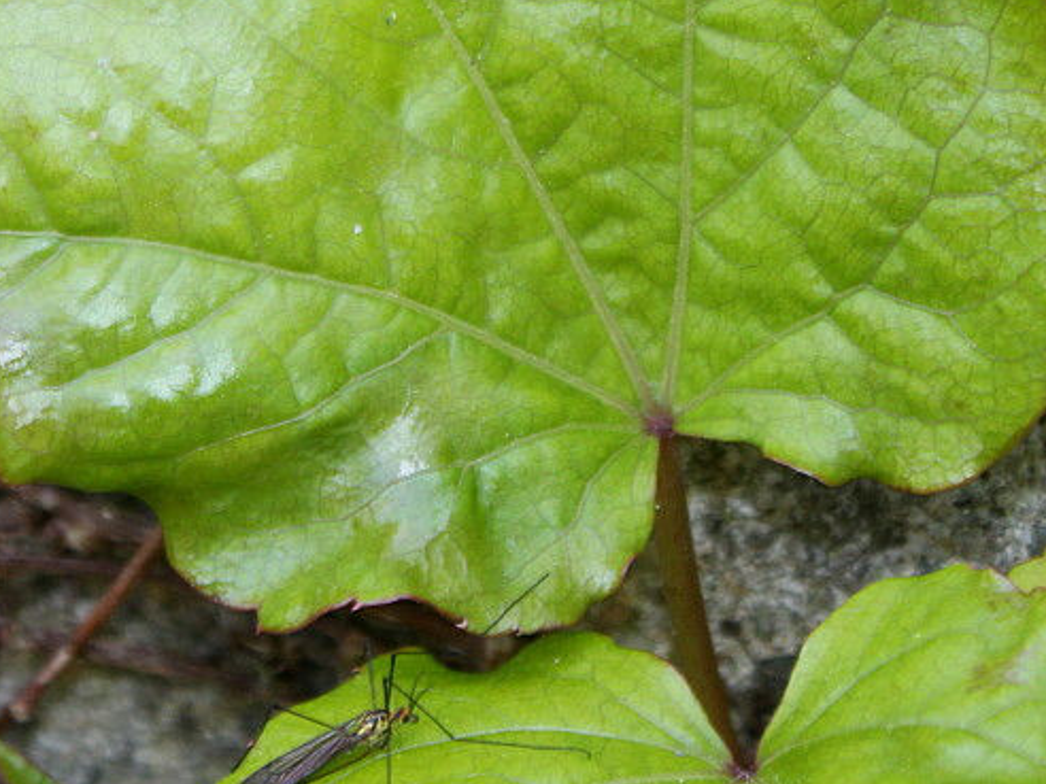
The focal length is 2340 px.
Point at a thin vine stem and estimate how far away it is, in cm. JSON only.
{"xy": [687, 600], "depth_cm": 17.6}
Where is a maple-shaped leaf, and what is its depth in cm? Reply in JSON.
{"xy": [441, 22], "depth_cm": 17.2}
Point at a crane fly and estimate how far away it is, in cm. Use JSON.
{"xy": [328, 748], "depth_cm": 16.4}
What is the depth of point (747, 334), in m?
0.173
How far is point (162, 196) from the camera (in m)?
0.170
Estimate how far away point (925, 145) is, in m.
0.167
